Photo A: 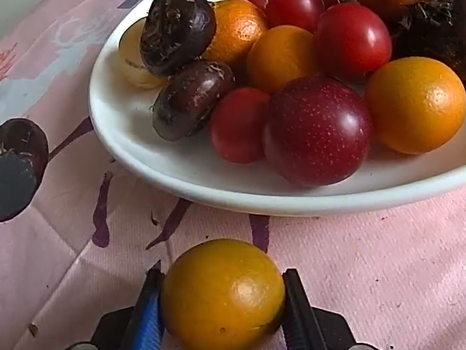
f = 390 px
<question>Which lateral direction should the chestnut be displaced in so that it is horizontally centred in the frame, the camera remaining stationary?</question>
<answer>Right.</answer>
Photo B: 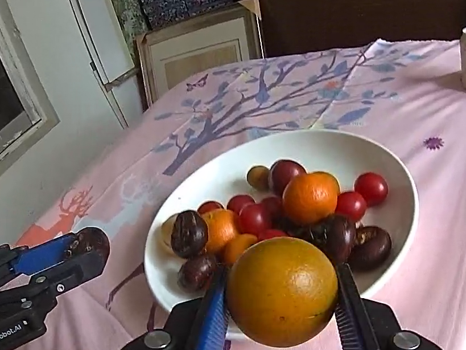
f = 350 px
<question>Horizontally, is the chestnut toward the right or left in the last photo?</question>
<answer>Right.</answer>
